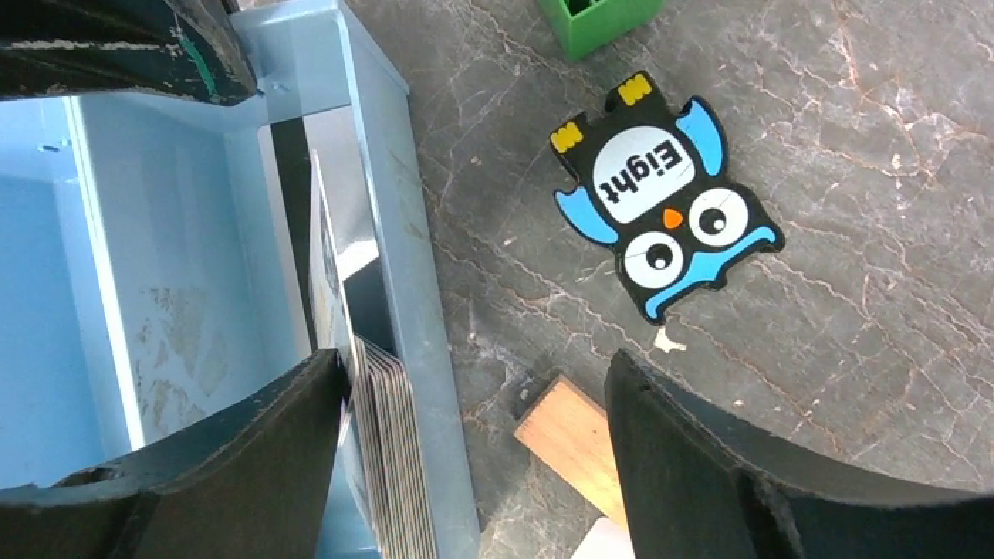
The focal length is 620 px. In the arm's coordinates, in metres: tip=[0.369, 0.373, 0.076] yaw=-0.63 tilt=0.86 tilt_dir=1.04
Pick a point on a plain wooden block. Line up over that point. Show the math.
Plain wooden block: at (564, 423)
Going straight down, the gripper lands at: (497, 332)
Gap right in the image ≈ 0.023 m
Gap up in the image ≈ -0.028 m
Image right, in the arm's axes = (cos(yaw), sin(yaw)) = (cos(-0.63), sin(-0.63)) = (0.808, -0.589)
Image up, in the arm's axes = (-sin(yaw), cos(yaw)) = (0.589, 0.808)
Move = gap right × image right + gap up × image up = 0.023 × (0.808, -0.589) + (-0.028) × (0.589, 0.808) = (0.002, -0.036) m
Target = tip + move = (0.369, 0.373) + (0.002, -0.036) = (0.371, 0.337) m
Distance to move = √(0.002² + (-0.036)²) = 0.036 m
Lined up before the move (within 0.02 m)? 0.036 ≥ 0.02, so no
